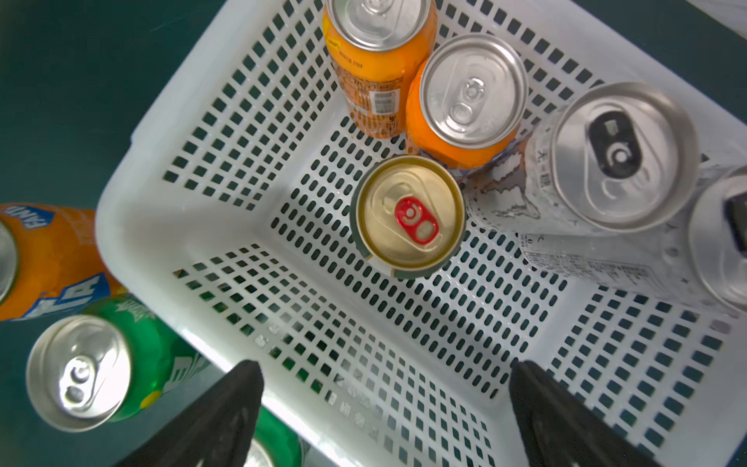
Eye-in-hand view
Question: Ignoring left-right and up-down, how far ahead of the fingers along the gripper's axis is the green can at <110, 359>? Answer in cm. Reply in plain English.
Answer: In the gripper's forward direction, the gap from the tips to the green can at <110, 359> measures 3.0 centimeters.

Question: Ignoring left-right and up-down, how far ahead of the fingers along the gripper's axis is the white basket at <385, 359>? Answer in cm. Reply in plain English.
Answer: In the gripper's forward direction, the gap from the tips to the white basket measures 8.4 centimeters.

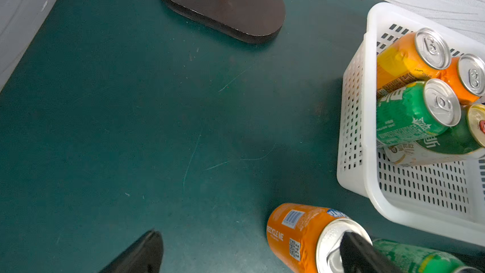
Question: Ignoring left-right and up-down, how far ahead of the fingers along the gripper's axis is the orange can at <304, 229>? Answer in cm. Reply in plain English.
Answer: In the gripper's forward direction, the gap from the tips to the orange can at <304, 229> measures 4.9 centimeters.

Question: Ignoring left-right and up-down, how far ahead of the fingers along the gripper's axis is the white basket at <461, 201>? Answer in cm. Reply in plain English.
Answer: In the gripper's forward direction, the gap from the tips to the white basket measures 18.0 centimeters.

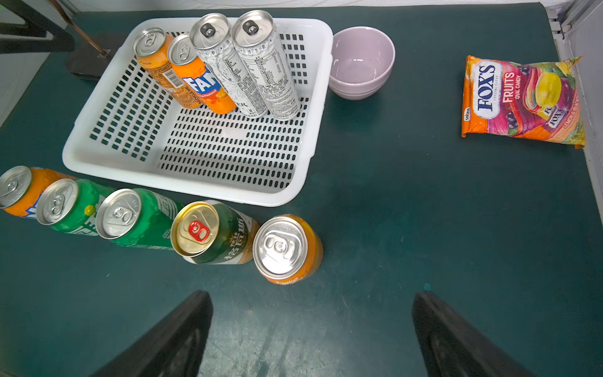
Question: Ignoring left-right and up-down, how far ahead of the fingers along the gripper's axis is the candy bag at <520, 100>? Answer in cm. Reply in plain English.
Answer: In the gripper's forward direction, the gap from the tips to the candy bag measures 27.9 centimeters.

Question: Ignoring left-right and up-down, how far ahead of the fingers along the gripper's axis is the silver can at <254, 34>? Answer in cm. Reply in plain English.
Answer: In the gripper's forward direction, the gap from the tips to the silver can at <254, 34> measures 24.2 centimeters.

